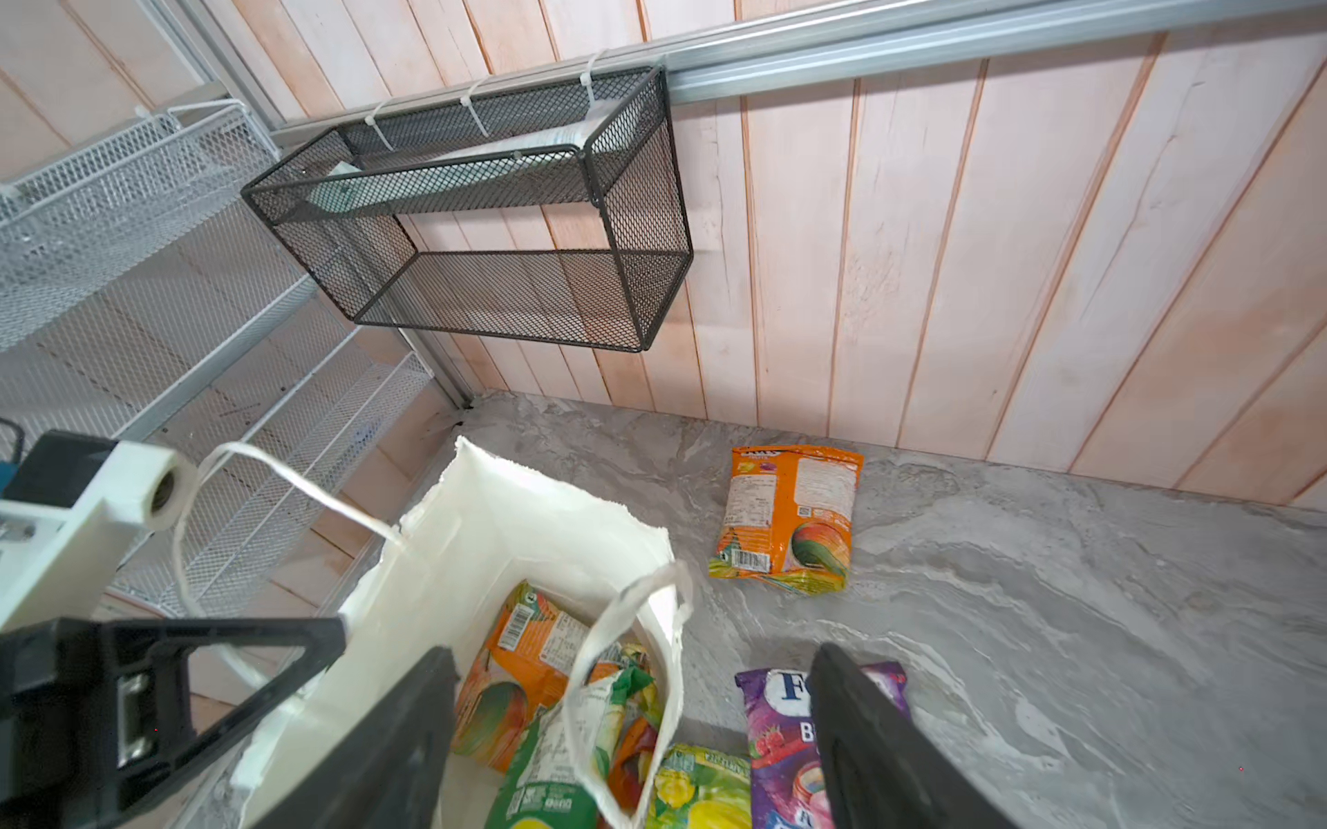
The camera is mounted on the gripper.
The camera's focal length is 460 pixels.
How broad is the orange-backed pouch at (785, 542), in inches? Leave out the unit.
4.6
Need the closer of the orange-backed pouch at (785, 542) and the green snack pouch at (702, 784) to the camera.
green snack pouch
Can you measure the orange-backed pouch at (785, 542) to the green snack pouch at (702, 784), in inches? Leave out the unit.
7.7
